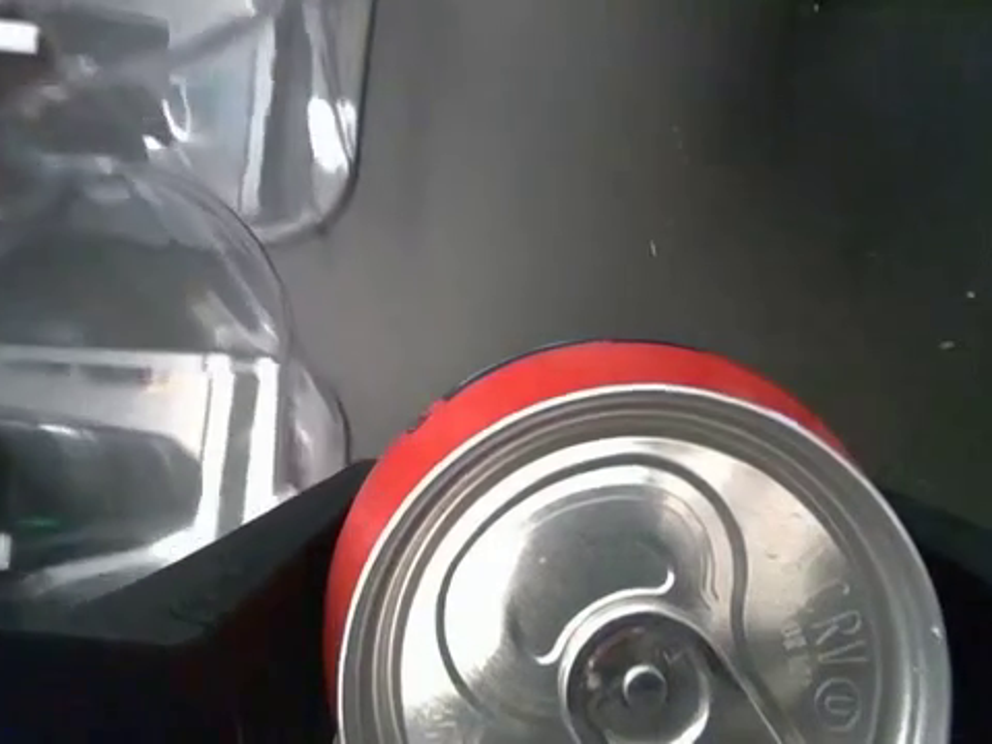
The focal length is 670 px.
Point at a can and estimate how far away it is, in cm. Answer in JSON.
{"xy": [627, 567], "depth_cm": 6.7}
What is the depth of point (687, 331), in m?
0.215
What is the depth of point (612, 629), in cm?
6.5
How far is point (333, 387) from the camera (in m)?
0.202
